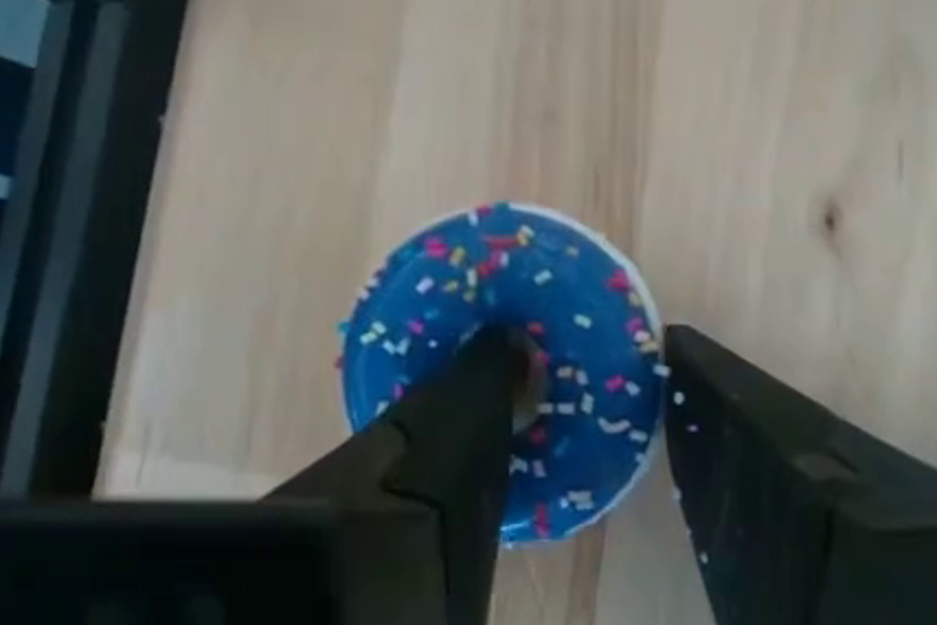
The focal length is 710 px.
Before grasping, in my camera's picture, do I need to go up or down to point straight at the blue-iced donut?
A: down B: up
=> B: up
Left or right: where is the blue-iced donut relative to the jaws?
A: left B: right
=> A: left
